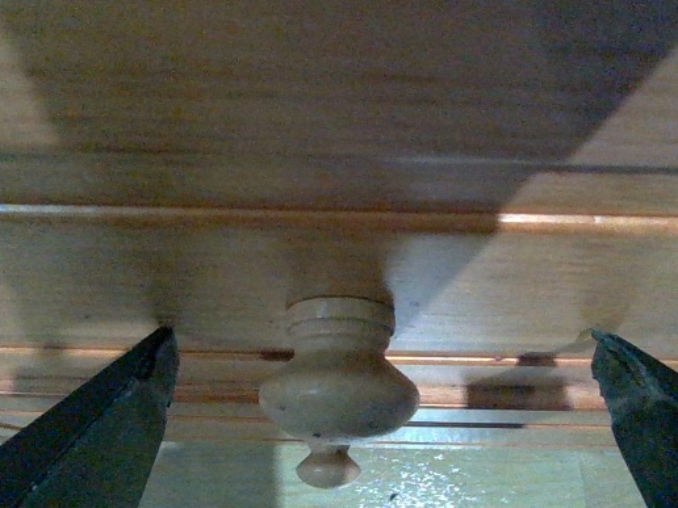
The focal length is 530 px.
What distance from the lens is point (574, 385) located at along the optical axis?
138mm

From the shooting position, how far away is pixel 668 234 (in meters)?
0.064

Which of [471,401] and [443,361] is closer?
[443,361]

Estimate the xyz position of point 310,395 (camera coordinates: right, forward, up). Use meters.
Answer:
(-0.004, 0.080, -0.022)

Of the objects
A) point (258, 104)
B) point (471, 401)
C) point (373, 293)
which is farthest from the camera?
point (471, 401)

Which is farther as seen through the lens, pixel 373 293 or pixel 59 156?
pixel 373 293

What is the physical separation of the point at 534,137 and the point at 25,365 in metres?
0.128

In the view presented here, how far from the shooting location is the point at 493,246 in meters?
0.066

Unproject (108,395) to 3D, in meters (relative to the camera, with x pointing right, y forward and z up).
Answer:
(-0.034, 0.078, -0.021)

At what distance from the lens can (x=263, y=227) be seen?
0.062 meters

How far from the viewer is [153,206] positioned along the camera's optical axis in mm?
61

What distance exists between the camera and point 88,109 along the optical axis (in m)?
0.050

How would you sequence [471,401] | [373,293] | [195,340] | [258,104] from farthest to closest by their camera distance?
[471,401] → [195,340] → [373,293] → [258,104]

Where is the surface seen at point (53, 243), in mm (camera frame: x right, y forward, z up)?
(-37, 68, 1)

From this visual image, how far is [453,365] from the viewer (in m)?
0.125

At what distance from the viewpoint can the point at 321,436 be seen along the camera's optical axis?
0.085 m

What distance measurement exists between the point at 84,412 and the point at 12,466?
0.036ft

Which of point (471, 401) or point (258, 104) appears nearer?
point (258, 104)

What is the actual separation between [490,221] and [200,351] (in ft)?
0.241

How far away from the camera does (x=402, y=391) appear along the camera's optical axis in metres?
0.084

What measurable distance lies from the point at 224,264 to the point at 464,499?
1.256 ft
